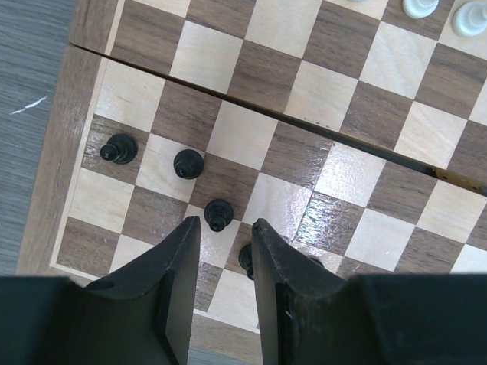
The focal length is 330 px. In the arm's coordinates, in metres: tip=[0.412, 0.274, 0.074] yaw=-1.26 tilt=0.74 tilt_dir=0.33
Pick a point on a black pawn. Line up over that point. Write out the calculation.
Black pawn: at (118, 151)
Spot straight below the gripper: (224, 218)
Error right in the picture: about -0.050 m
Error up in the picture: about 0.033 m
Picture right, in the arm's axes = (cos(yaw), sin(yaw)) = (cos(-1.26), sin(-1.26)) = (0.306, -0.952)
Picture up, in the arm's axes = (-sin(yaw), cos(yaw)) = (0.952, 0.306)
Move = error right * picture right + error up * picture up = -0.050 * (0.306, -0.952) + 0.033 * (0.952, 0.306) = (0.016, 0.058) m
New position = tip + move = (0.412, 0.274) + (0.016, 0.058) = (0.428, 0.332) m
Distance to move = sqrt(0.016^2 + 0.058^2) = 0.060 m
Lined up already (within 0.02 m)? 0.060 >= 0.02, so no
